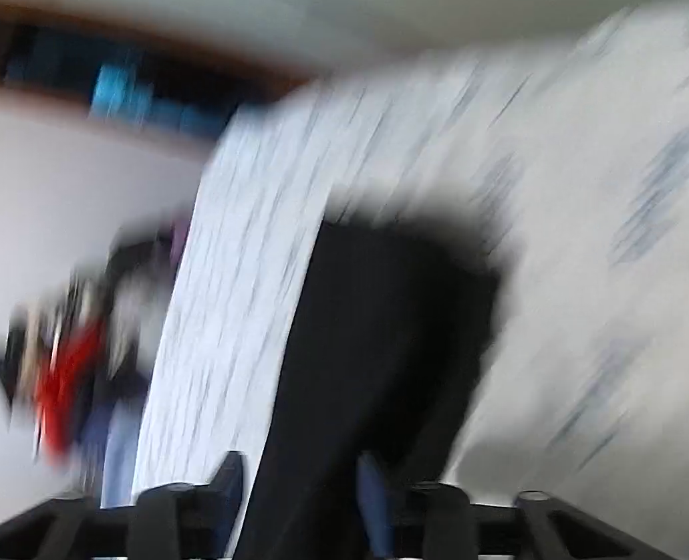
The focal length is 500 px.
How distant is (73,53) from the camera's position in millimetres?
2678

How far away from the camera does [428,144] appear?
0.23 m

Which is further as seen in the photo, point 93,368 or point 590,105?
point 93,368

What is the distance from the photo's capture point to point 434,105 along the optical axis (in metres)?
0.24

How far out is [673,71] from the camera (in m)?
0.12

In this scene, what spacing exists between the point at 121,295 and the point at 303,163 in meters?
2.23

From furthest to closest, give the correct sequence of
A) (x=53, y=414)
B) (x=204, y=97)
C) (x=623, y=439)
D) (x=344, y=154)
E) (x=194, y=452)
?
(x=204, y=97), (x=53, y=414), (x=194, y=452), (x=344, y=154), (x=623, y=439)

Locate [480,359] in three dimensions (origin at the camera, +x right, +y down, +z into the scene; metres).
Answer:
(0.048, 0.027, 0.169)

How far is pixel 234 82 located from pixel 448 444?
136.02 inches

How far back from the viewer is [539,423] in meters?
0.14

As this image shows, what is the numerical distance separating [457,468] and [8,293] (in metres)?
2.92

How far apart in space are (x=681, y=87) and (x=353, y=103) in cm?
23.2

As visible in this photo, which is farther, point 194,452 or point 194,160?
point 194,160

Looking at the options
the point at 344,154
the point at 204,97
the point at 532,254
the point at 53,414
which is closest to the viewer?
the point at 532,254

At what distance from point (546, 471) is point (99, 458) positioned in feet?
8.08

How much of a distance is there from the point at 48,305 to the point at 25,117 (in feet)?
3.41

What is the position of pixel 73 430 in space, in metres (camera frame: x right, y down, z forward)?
(-1.317, 0.697, 2.100)

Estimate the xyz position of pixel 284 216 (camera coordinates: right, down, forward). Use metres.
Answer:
(-0.044, -0.048, 0.373)

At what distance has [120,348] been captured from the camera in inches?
87.49

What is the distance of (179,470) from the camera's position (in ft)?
1.71

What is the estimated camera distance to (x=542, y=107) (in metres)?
0.17

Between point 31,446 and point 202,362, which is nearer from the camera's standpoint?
point 202,362

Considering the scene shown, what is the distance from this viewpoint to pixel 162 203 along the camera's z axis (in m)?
2.57
